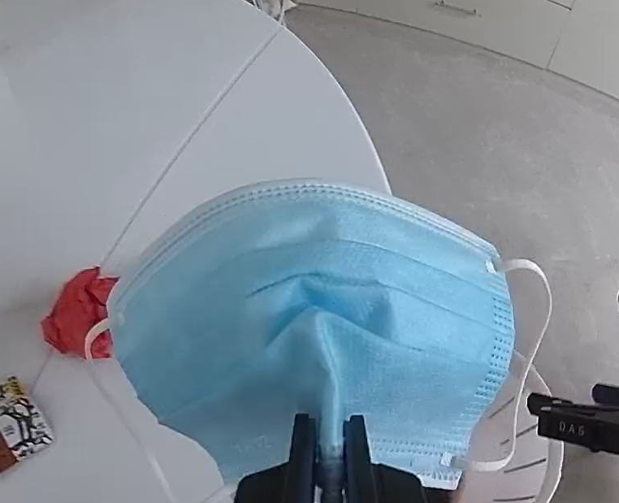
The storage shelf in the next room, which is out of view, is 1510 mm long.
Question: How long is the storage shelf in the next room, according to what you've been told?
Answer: The storage shelf in the next room is 1510 mm long.

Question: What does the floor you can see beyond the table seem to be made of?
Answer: It looks like smooth grey concrete or a similar hard material.

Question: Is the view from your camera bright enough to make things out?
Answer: Yes, the scene is brightly and fairly evenly lit, so things are easy to make out.

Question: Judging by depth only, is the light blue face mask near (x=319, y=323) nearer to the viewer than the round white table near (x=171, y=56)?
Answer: yes

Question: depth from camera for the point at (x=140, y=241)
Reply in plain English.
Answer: 13.7 inches from the camera.

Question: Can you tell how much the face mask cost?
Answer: No, I can't tell its price from this photo.

